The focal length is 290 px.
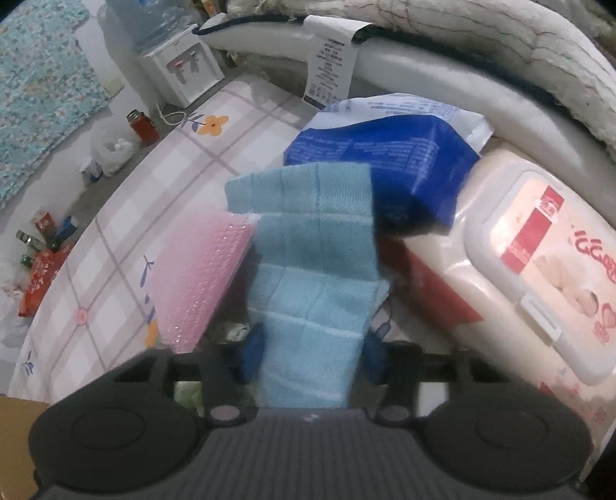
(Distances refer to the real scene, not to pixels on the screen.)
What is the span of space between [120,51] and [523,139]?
1.641m

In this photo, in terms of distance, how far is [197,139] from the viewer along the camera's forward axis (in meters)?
0.274

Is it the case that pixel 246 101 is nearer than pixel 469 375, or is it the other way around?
pixel 469 375

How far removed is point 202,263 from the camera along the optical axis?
0.145m

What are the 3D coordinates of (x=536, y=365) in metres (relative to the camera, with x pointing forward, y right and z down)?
(0.089, 0.098, 0.046)

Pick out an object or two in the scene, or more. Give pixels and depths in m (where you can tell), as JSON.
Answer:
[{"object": "green cloth", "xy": [235, 332]}, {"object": "light-blue towel", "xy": [314, 277], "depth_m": 0.136}]

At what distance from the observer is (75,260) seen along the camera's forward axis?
0.869 feet

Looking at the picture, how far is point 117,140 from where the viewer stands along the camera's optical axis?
115.6 centimetres

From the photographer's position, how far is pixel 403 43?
146 millimetres

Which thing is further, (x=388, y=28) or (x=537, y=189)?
(x=388, y=28)

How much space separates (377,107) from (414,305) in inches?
4.59

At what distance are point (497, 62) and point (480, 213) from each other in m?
0.105

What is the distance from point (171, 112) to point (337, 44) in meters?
1.411

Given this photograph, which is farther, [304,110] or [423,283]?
[304,110]

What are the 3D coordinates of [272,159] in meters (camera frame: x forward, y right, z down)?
(0.241, -0.035, -0.088)

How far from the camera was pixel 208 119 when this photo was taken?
28.3cm

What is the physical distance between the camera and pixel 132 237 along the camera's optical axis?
0.247 meters

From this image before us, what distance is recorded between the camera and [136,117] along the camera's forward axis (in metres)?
1.011
